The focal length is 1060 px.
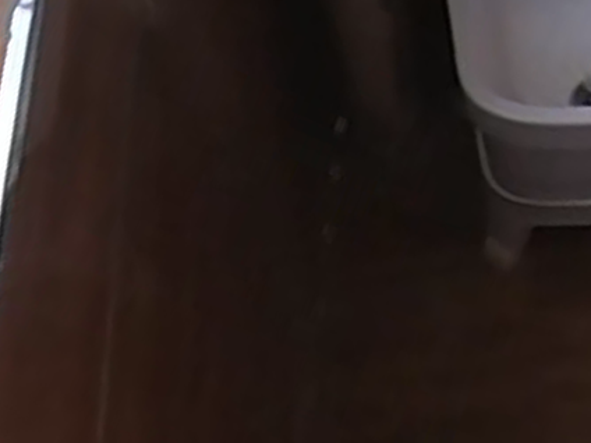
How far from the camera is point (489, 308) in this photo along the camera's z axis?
1558 mm

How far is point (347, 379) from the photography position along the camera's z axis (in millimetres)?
1488

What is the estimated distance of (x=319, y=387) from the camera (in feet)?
4.841

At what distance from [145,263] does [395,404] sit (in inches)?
15.24

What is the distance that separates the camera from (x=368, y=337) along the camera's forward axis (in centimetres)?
151.0

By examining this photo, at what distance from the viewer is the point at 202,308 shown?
143.8 centimetres

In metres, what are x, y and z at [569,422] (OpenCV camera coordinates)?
(0.387, 0.289, 1.483)

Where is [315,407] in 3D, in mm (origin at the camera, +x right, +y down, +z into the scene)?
(31, 249, 1467)

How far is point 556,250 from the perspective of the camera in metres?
1.570

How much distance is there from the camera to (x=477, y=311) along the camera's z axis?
1.558 metres

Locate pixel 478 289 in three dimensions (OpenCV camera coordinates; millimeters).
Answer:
(270, 101, 1562)

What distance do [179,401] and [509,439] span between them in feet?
1.475

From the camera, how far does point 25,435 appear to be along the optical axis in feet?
1.806

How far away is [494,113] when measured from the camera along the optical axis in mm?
1170
